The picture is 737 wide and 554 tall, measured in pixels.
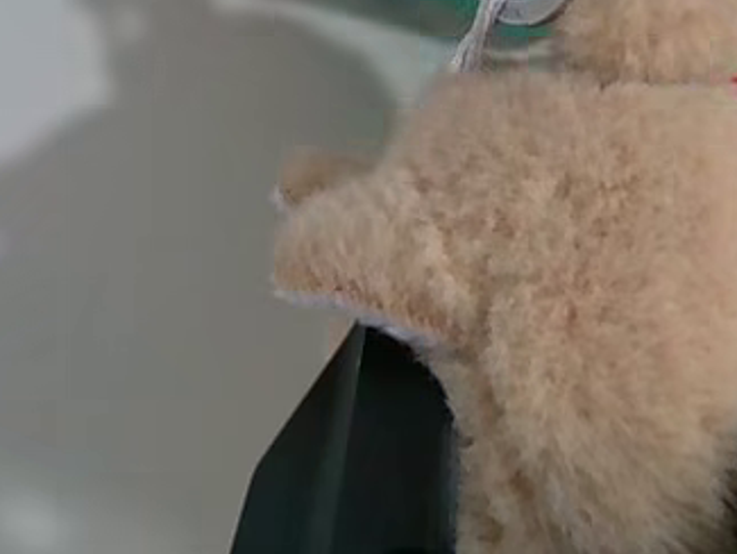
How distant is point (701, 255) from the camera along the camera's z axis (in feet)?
0.208

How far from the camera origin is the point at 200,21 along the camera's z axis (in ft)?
0.569

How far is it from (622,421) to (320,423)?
0.022 metres

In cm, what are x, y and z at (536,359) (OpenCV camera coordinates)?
(1.2, 0.6, 6.4)

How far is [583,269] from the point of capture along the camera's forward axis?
0.065 m

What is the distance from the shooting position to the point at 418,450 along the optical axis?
0.064 metres

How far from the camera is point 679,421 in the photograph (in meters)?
0.061

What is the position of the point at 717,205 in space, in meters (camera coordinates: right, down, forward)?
(0.026, -0.005, 0.065)

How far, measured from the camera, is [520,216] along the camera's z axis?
0.068 m

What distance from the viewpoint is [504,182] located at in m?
0.070

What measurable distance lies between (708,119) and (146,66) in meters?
0.126

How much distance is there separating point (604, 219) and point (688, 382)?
0.013m

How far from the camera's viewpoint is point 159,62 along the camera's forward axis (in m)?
0.171

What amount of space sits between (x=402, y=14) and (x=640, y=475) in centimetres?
13.5

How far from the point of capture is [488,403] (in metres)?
0.066

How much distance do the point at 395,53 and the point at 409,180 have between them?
110 mm

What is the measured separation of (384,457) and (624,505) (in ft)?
0.056

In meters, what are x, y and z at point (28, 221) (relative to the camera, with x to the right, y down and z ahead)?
(-0.058, -0.010, 0.163)
